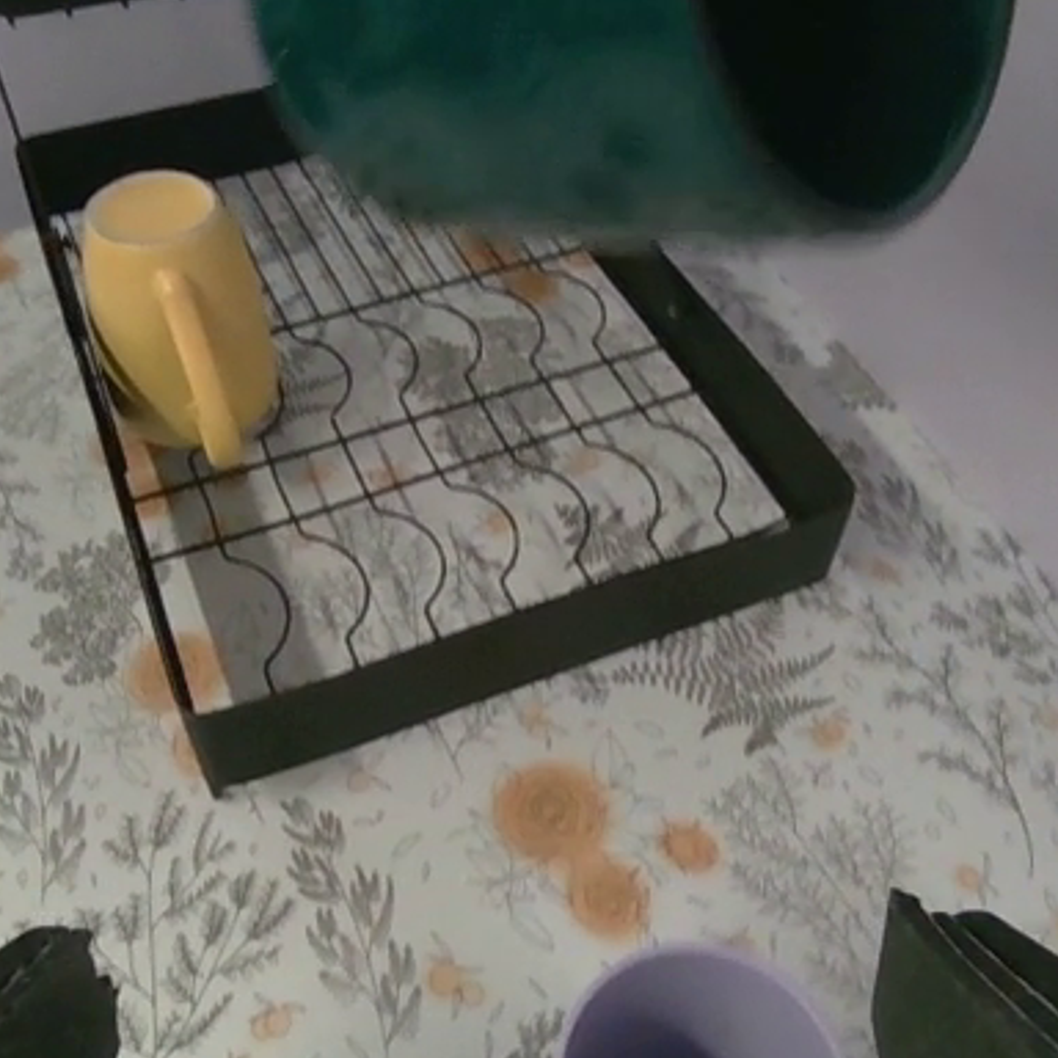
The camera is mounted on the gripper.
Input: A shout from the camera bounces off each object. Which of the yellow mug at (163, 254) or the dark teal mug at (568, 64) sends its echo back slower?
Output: The yellow mug.
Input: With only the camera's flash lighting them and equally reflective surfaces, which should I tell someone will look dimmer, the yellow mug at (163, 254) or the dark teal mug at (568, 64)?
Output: The yellow mug.
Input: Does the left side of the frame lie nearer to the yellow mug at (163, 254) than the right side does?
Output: Yes.
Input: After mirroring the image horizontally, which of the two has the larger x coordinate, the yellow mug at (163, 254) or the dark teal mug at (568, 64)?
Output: The yellow mug.
